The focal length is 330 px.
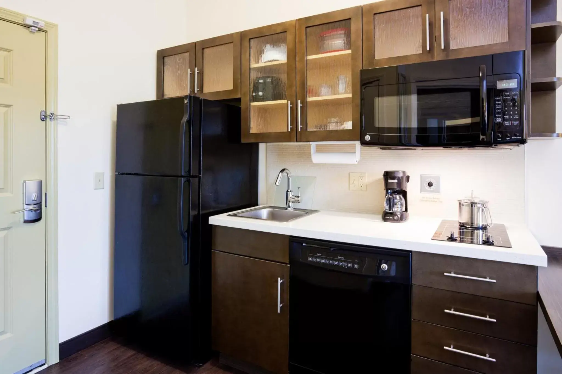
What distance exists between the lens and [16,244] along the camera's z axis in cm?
179

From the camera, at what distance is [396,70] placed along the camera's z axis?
1.60m

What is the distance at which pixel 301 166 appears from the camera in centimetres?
232

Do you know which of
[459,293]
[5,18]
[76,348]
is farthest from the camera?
[76,348]

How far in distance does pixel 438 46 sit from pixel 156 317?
7.05 ft

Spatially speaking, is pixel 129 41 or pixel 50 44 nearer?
pixel 50 44

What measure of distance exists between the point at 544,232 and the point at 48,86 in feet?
9.19

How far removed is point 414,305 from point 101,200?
1981mm

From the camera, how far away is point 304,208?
2318mm

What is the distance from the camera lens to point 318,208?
2.28m

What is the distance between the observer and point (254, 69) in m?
2.09

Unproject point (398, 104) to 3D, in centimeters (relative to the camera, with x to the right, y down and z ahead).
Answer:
(57, -40, 161)

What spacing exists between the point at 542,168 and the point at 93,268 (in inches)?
106

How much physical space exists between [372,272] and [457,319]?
367 mm

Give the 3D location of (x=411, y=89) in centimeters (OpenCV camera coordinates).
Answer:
(62, -46, 157)

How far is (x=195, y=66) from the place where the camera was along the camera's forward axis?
2.34 metres

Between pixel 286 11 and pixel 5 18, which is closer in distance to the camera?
pixel 5 18

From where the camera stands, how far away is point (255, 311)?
1.80m

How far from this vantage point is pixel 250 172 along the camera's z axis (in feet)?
7.75

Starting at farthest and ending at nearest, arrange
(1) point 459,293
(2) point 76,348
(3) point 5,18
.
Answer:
1. (2) point 76,348
2. (3) point 5,18
3. (1) point 459,293

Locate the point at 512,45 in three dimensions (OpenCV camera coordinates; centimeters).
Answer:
(102, -62, 145)

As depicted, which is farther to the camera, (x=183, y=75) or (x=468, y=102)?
(x=183, y=75)

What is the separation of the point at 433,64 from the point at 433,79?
7cm
